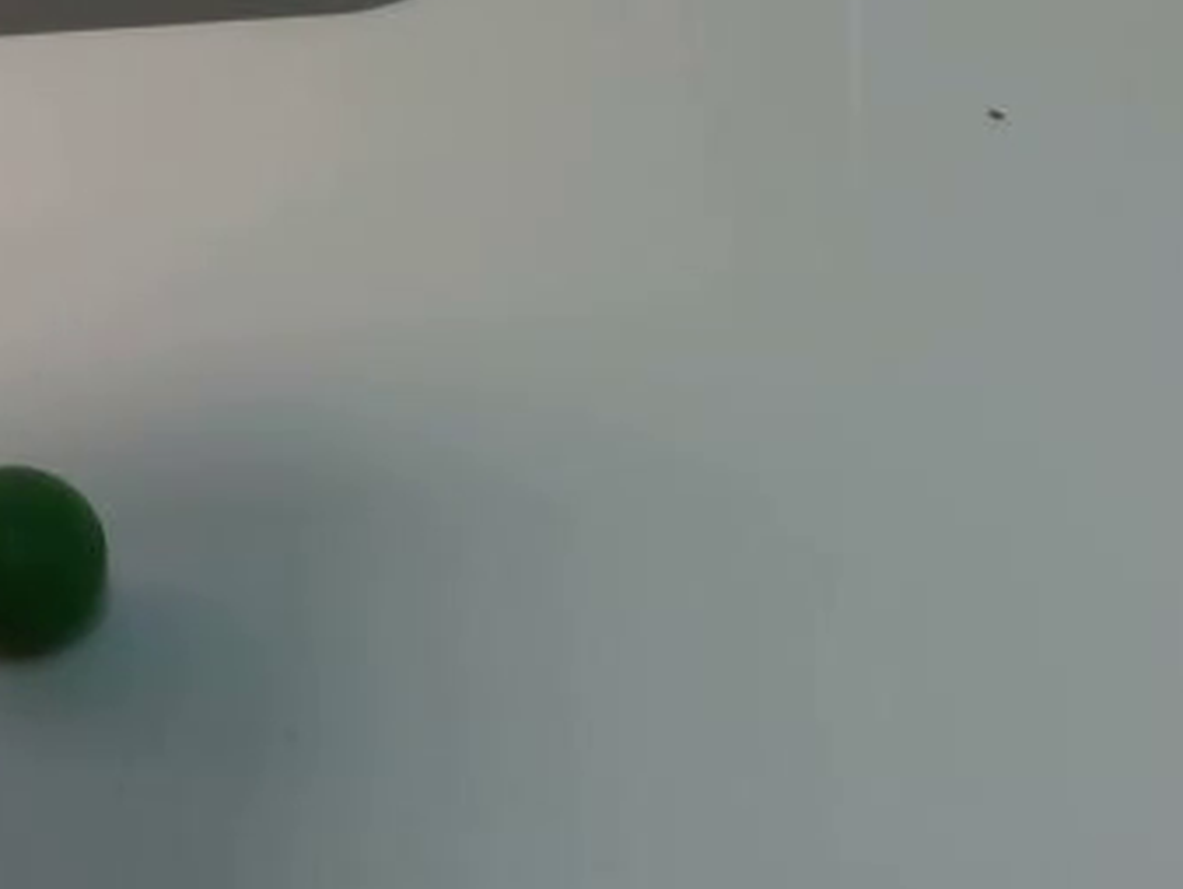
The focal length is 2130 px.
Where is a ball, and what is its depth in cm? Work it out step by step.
Position in the image: (12, 561)
Edge pixels: (14, 467), (14, 659)
Size in the image = 659 - 467 = 192 px
Real size ≈ 4.7 cm
Distance from the camera = focal length × real size / size in the image = 2130 × 4.7 / 192 = 52.1 cm
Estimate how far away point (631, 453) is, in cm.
56.4
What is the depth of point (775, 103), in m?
0.670
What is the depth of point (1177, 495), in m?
0.542
